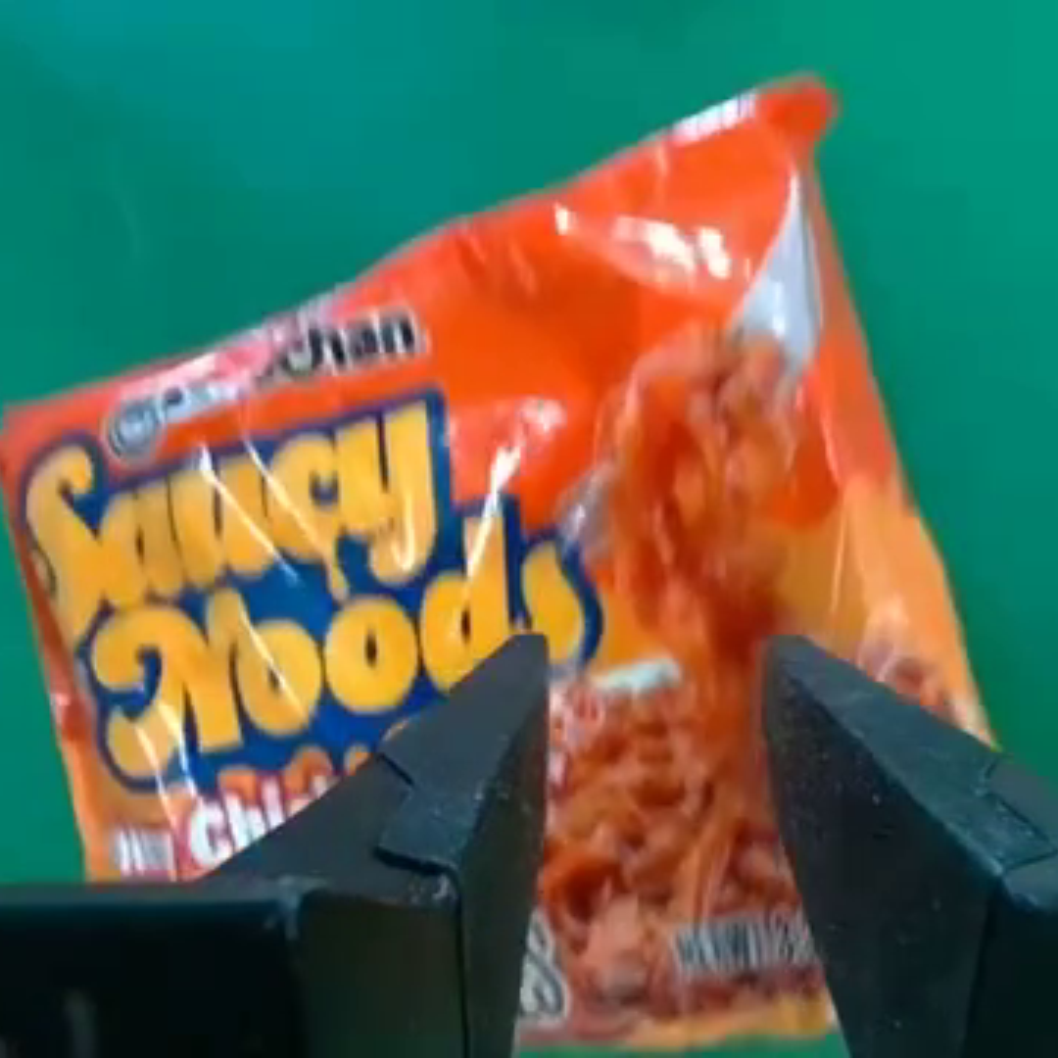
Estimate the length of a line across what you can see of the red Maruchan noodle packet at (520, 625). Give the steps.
Physical span ≈ 12.3 cm
Opposite edges: (58, 738), (923, 527)
Span in the image = sqrt((923 - 58)^2 + (738 - 527)^2) = 890 px
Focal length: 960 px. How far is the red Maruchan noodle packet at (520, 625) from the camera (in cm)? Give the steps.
Distance from the camera = focal length * physical span / span in the image = 960 * 12.3 / 890 = 13.3 cm
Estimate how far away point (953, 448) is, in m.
0.146
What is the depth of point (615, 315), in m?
0.122
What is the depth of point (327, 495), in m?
0.128
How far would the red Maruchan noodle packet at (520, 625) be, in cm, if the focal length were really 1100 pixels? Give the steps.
Distance from the camera = focal length * physical span / span in the image = 1100 * 12.3 / 890 = 15.2 cm
